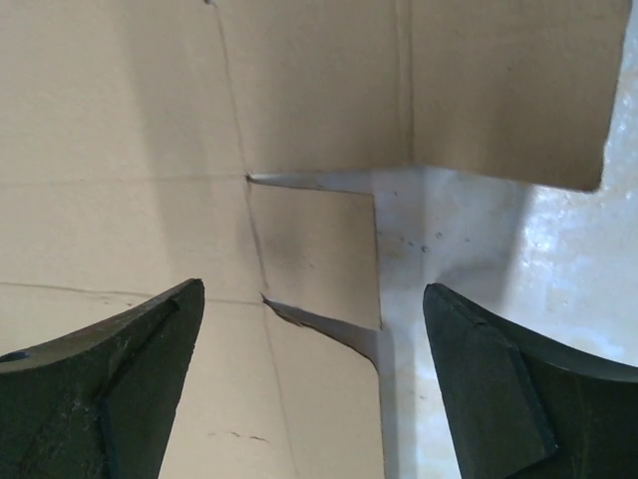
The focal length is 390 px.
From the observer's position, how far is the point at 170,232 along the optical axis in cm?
18.1

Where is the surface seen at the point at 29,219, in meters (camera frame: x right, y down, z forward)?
(-0.155, -0.013, 0.206)

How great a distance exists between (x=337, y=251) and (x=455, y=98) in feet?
0.234

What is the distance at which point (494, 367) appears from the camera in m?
0.092

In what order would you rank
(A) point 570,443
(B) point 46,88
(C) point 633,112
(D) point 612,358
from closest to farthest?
(A) point 570,443, (C) point 633,112, (D) point 612,358, (B) point 46,88

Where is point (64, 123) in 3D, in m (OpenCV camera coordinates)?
(-0.114, -0.053, 0.173)

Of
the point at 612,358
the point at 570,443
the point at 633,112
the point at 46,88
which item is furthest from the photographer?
the point at 46,88

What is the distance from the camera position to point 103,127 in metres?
0.168

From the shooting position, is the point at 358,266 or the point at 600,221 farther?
the point at 358,266

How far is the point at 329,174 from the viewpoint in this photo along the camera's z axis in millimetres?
147

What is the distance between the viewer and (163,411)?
0.375ft

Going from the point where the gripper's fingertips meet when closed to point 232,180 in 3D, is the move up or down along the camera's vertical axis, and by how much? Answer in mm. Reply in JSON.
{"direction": "up", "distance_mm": 46}

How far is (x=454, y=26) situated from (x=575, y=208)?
0.231 ft

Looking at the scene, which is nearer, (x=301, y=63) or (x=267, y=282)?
(x=301, y=63)

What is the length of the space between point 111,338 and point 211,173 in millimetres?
89

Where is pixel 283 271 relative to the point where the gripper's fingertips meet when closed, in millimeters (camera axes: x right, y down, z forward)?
(-12, -7, 23)

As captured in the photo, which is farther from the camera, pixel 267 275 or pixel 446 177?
pixel 267 275

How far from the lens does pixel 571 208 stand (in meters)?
0.128

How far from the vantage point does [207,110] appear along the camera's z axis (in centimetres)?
15.0

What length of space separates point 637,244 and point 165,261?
190 millimetres

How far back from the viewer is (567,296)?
5.53 inches

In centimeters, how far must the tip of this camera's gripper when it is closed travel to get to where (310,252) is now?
2.2

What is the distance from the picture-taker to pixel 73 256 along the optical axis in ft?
0.684

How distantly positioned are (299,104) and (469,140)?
0.196ft

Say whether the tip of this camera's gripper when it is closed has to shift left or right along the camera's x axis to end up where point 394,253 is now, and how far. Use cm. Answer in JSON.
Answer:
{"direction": "right", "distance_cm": 3.3}

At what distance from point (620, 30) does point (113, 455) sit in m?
0.167

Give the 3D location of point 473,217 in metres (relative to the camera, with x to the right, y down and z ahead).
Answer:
(0.055, -0.009, 0.139)
